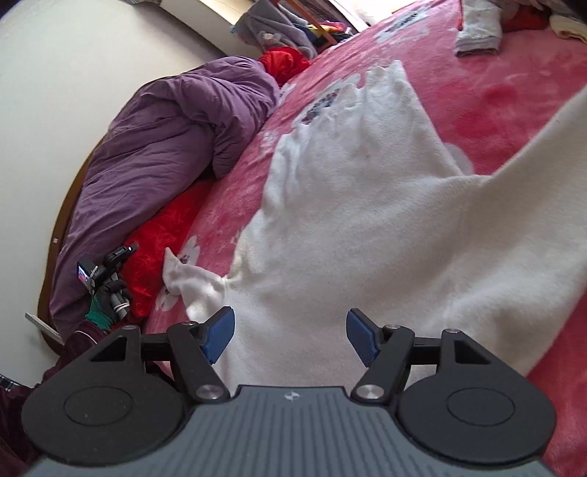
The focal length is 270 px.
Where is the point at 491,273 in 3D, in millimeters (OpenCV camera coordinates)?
(139, 18, 152)

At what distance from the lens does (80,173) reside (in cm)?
100.0

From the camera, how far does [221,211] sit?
25.92 inches

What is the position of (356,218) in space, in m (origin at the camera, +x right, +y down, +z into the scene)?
(0.071, -0.033, 0.290)

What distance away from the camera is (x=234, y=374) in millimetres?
300

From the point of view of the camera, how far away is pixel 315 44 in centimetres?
123.2

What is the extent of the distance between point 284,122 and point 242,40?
101.1 centimetres

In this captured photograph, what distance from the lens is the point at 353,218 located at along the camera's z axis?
29.3 centimetres

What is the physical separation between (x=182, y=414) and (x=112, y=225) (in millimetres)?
816

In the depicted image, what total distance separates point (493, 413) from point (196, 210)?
873mm

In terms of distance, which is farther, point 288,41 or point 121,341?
point 288,41

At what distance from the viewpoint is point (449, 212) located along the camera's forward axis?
7.81 inches

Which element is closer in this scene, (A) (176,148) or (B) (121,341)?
(B) (121,341)

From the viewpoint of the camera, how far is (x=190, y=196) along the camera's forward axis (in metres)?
0.815

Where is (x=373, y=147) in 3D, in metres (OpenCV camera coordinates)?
(0.103, -0.126, 0.315)

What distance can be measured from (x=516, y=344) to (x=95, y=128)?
1.800 metres

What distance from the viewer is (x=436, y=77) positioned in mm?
306

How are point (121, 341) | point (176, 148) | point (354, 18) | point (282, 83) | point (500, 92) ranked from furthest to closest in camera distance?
1. point (354, 18)
2. point (282, 83)
3. point (176, 148)
4. point (500, 92)
5. point (121, 341)

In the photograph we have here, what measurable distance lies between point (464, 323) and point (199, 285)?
17.15 inches

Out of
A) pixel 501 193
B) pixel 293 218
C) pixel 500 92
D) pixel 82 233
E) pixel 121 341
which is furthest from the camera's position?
pixel 82 233

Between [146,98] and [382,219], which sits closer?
[382,219]

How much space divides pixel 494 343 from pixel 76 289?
981mm

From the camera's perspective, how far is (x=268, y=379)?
0.263 metres
